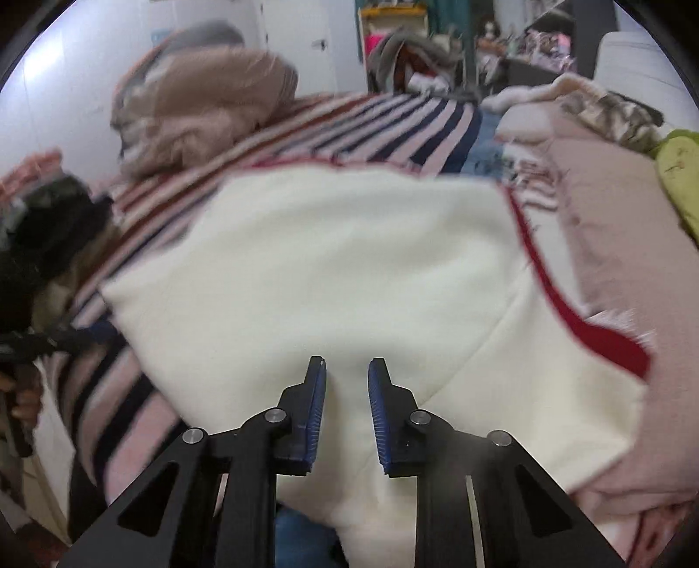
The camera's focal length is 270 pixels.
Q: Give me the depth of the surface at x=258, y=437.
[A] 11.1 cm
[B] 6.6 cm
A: B
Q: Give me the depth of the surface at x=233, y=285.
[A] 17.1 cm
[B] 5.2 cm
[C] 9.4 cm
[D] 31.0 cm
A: A
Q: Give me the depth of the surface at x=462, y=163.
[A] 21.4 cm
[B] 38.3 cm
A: B
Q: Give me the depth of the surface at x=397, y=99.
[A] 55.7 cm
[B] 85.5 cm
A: B
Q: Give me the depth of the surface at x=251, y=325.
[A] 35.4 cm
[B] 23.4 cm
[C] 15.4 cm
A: C
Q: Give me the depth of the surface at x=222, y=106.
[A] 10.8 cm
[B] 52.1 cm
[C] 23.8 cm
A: B
